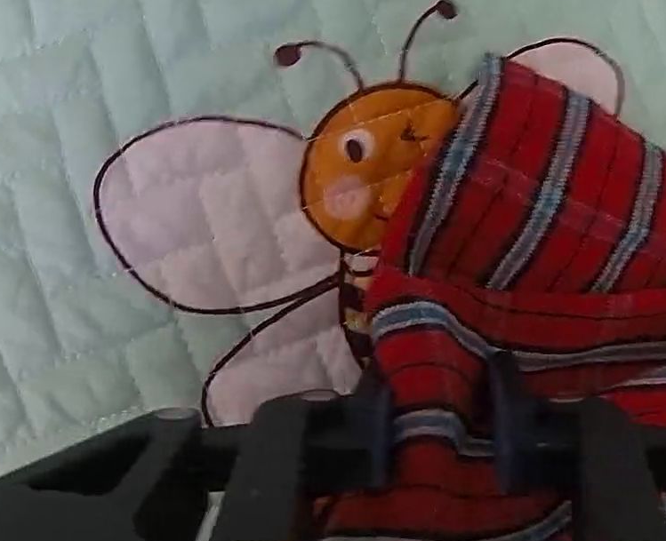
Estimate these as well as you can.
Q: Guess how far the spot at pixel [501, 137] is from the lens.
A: It's about 15.3 cm away.
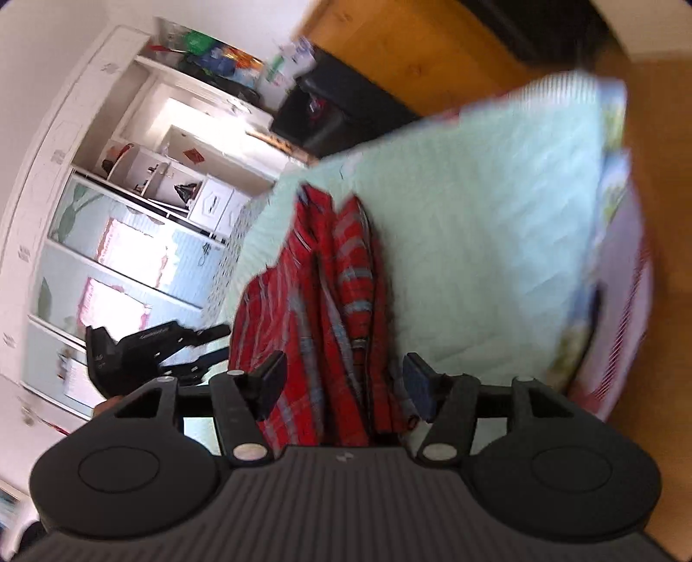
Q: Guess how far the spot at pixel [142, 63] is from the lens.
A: It's about 167.8 cm away.
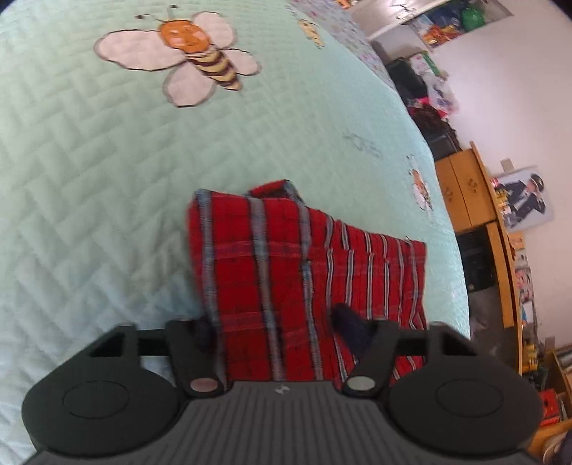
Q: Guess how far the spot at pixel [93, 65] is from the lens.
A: It's about 11.6 cm away.
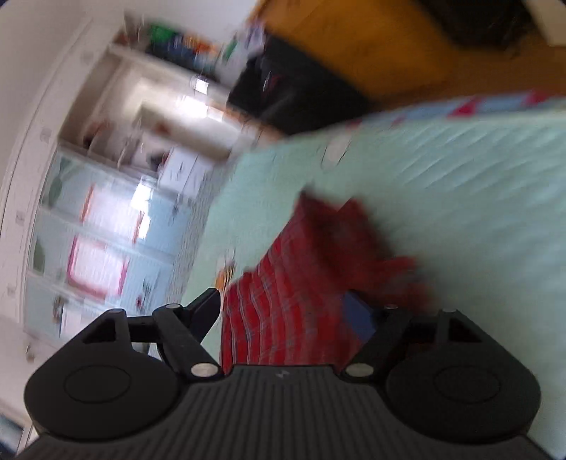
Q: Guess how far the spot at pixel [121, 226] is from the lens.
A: It's about 288.7 cm away.
